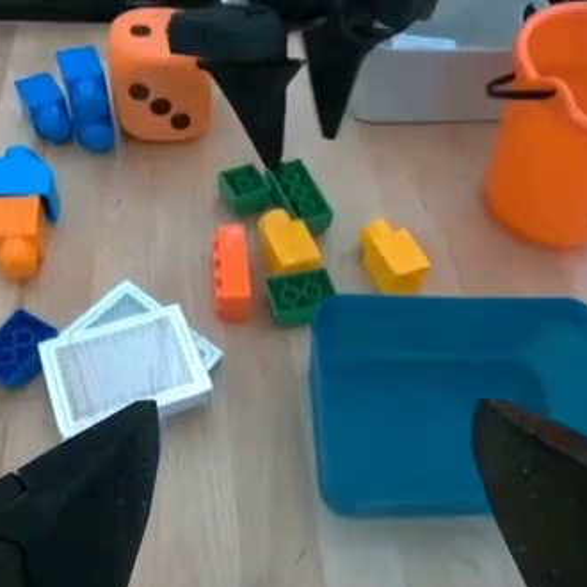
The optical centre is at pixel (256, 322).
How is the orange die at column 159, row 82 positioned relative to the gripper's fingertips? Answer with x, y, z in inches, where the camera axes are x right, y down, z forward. (-3.5, -8.2, 13.4)
